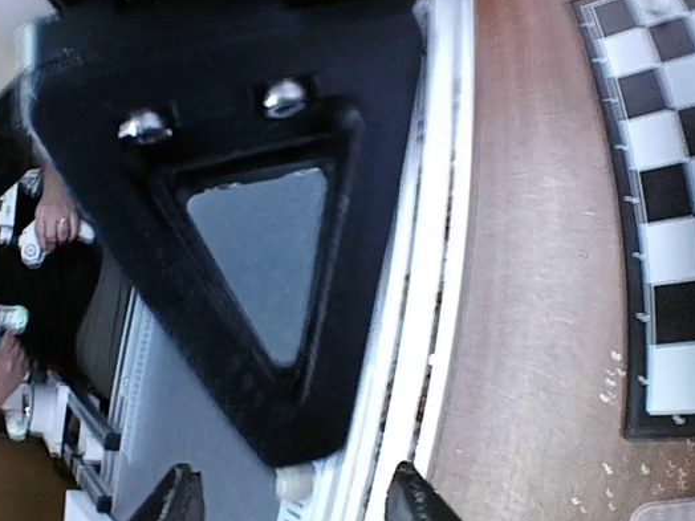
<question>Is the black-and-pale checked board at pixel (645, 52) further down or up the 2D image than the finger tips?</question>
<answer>Up.</answer>
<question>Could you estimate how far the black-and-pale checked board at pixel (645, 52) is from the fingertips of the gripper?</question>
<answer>28.6cm.</answer>
